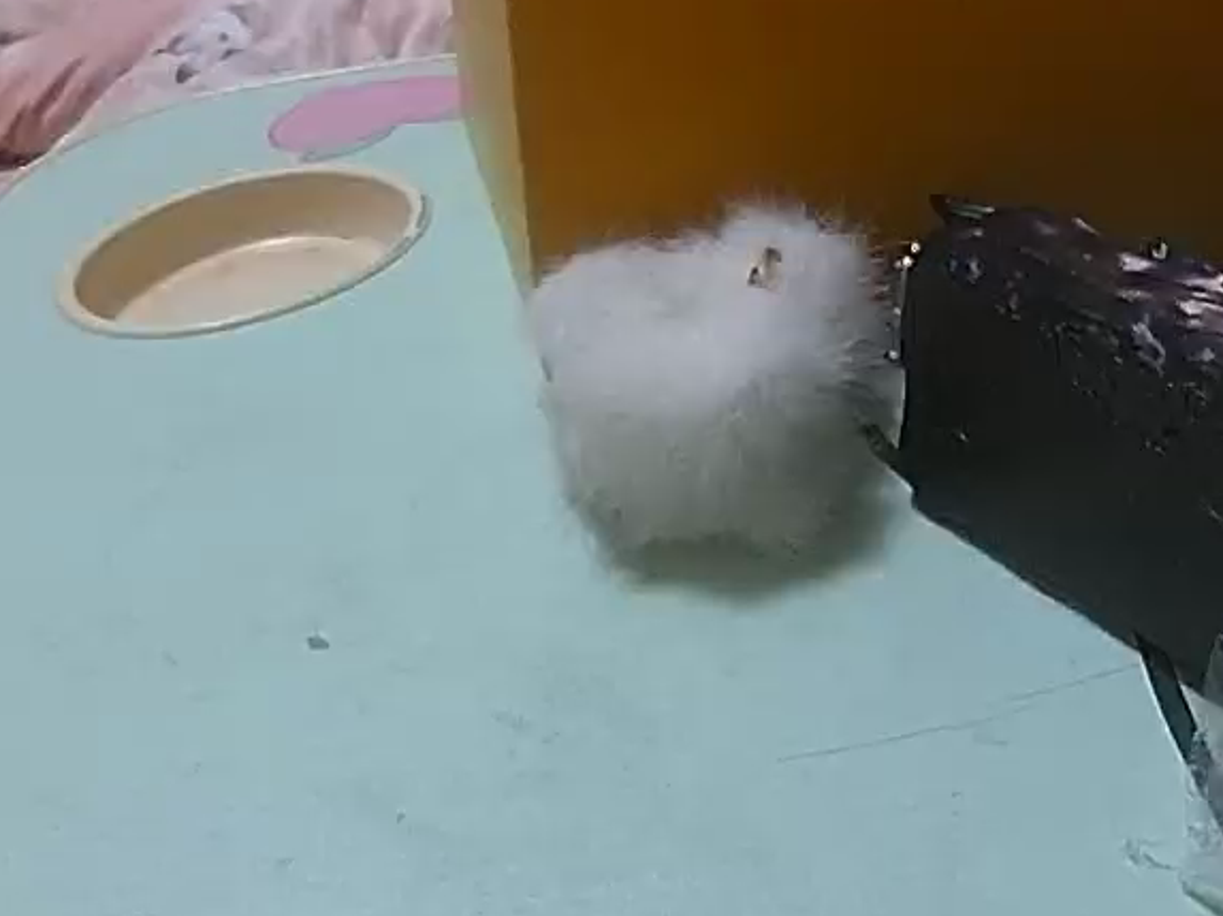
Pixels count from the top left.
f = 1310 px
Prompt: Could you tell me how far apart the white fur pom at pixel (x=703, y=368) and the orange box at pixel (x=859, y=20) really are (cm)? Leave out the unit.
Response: 6.6

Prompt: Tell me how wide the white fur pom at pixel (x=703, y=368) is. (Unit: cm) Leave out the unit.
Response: 4.6

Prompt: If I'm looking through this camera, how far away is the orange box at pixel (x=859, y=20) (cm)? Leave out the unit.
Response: 19.0

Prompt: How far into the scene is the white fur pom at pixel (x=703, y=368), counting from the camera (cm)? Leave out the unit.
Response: 16.7

